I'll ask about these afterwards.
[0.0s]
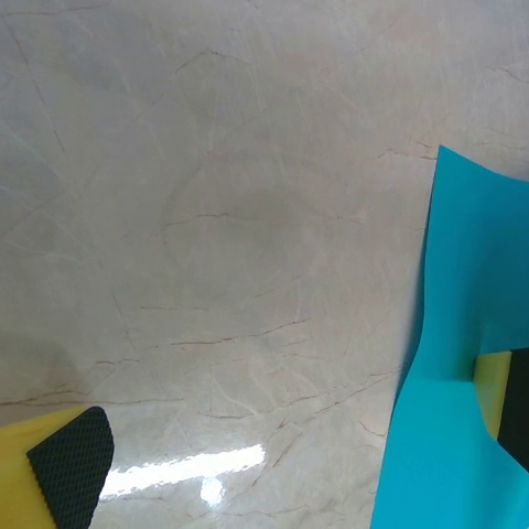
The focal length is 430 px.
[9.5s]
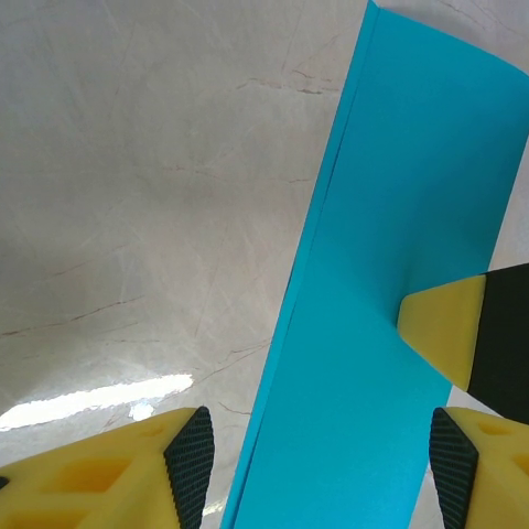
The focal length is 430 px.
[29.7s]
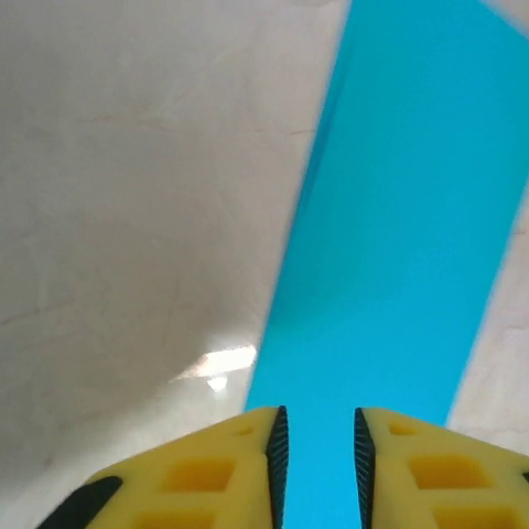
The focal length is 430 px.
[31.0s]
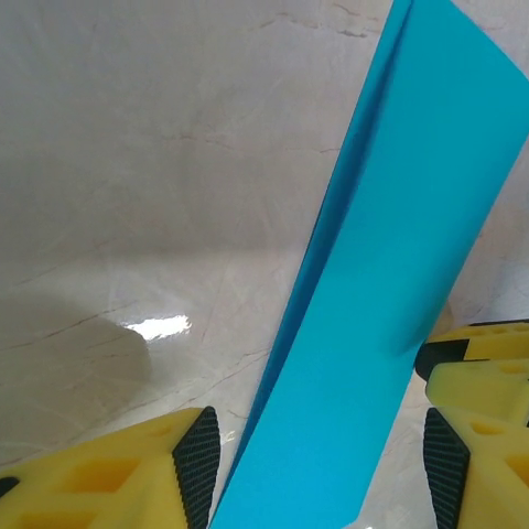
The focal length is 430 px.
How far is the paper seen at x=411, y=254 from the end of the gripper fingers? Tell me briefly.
I'd put it at 3.4 inches.
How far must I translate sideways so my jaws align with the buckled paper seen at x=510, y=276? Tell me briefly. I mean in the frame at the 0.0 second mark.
3.7 inches to the right, approximately.
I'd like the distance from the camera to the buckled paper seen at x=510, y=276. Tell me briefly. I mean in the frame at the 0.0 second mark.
I'd estimate 8.3 inches.
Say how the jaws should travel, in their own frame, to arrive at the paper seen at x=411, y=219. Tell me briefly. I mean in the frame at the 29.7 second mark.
Should be 1.1 inches to the right, 1.0 inches up and 2.3 inches forward.
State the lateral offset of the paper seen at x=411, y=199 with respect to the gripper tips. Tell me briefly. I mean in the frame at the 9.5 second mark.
1.4 inches to the right, more or less.
